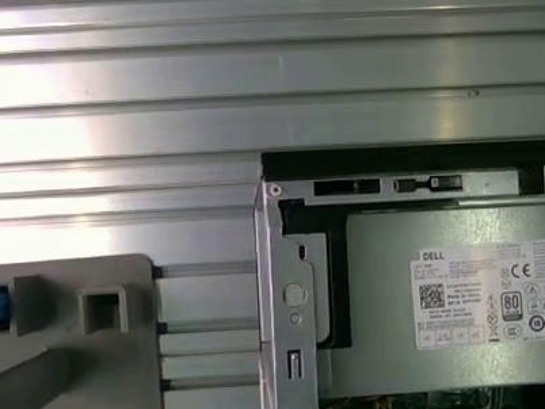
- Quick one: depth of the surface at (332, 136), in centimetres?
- Close to 39.0 centimetres.
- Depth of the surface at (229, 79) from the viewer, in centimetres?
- 39.0 centimetres from the camera.
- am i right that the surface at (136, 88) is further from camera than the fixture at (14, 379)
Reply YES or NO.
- YES
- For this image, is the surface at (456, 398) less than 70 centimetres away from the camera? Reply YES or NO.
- YES
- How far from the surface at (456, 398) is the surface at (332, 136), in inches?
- About 7.9 inches.
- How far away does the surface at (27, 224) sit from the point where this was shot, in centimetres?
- Depth: 37.3 centimetres.
